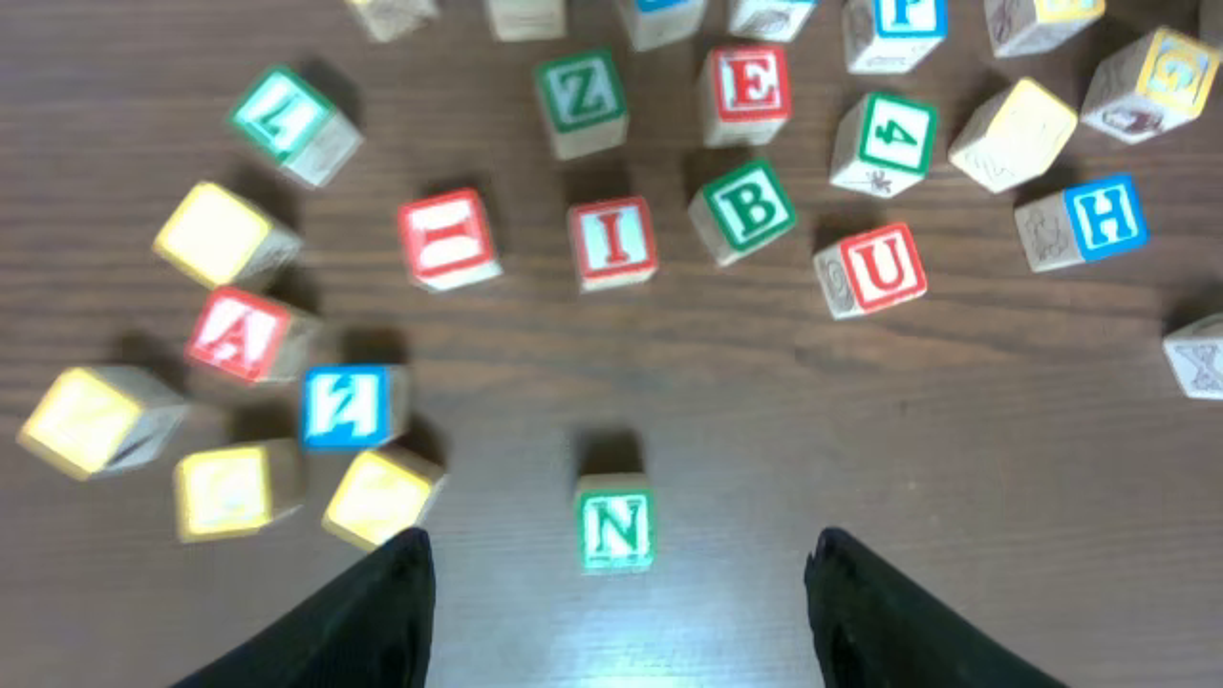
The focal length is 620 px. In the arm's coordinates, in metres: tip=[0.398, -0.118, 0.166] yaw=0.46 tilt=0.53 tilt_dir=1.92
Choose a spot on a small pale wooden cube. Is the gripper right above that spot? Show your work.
Small pale wooden cube: pixel (392, 480)
Spot straight below the gripper: (585, 450)
Error right in the picture ≈ -0.074 m
Error up in the picture ≈ -0.009 m
Picture right, in the arm's axes = (cos(yaw), sin(yaw)) = (cos(0.46), sin(0.46)) = (0.896, 0.444)
Picture up, in the arm's axes = (-sin(yaw), cos(yaw)) = (-0.444, 0.896)
Move = error right · picture right + error up · picture up = -0.074 · (0.896, 0.444) + (-0.009) · (-0.444, 0.896) = (-0.062, -0.041) m
New position = tip + move = (0.398, -0.118) + (-0.062, -0.041) = (0.336, -0.159) m
Distance to move = √((-0.062)² + (-0.041)²) = 0.074 m
Lined up (within 0.02 m)? 0.074 ≥ 0.02, so no
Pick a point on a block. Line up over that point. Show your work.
Block: pixel (107, 413)
Spot straight below the gripper: (585, 450)
Error right in the picture ≈ -0.179 m
Error up in the picture ≈ 0.015 m
Picture right, in the arm's axes = (cos(yaw), sin(yaw)) = (cos(0.46), sin(0.46)) = (0.896, 0.444)
Picture up, in the arm's axes = (-sin(yaw), cos(yaw)) = (-0.444, 0.896)
Move = error right · picture right + error up · picture up = -0.179 · (0.896, 0.444) + 0.015 · (-0.444, 0.896) = (-0.167, -0.066) m
New position = tip + move = (0.398, -0.118) + (-0.167, -0.066) = (0.231, -0.184) m
Distance to move = √((-0.167)² + (-0.066)²) = 0.180 m
Lined up already (within 0.02 m)? 0.180 ≥ 0.02, so no
